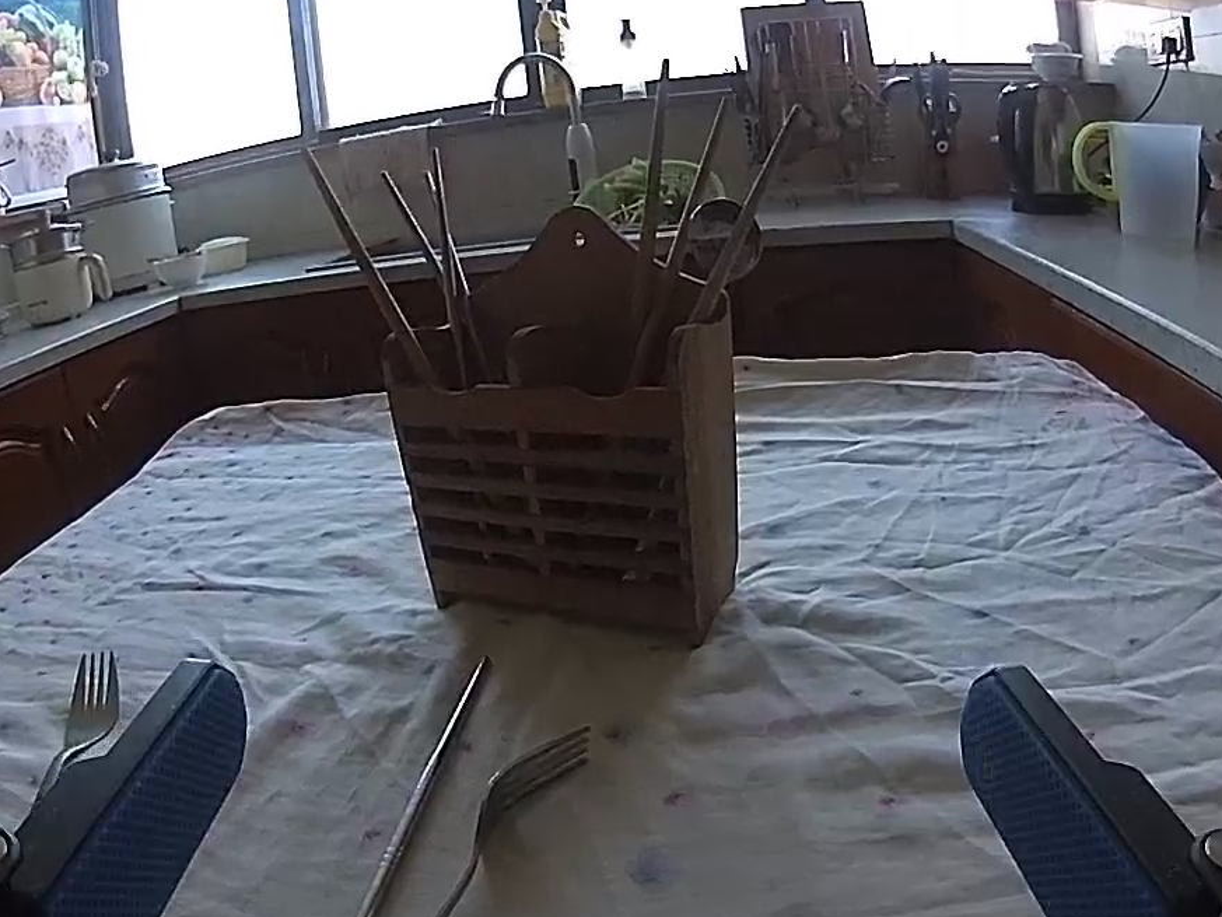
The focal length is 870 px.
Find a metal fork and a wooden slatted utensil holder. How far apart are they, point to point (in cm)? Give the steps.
Metal fork: at (521, 780), depth: about 28.4 cm
Wooden slatted utensil holder: at (583, 496), depth: about 36.7 cm
Offset across the image: about 9.6 cm
Depth offset = 36.7 - 28.4 = 8.3 cm
Straight-line distance = sqrt(offset across the image^2 + depth offset^2) = sqrt(9.6^2 + 8.3^2) = 12.7 cm
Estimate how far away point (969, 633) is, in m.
0.338
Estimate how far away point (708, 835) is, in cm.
25.6
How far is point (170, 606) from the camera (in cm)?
43.8
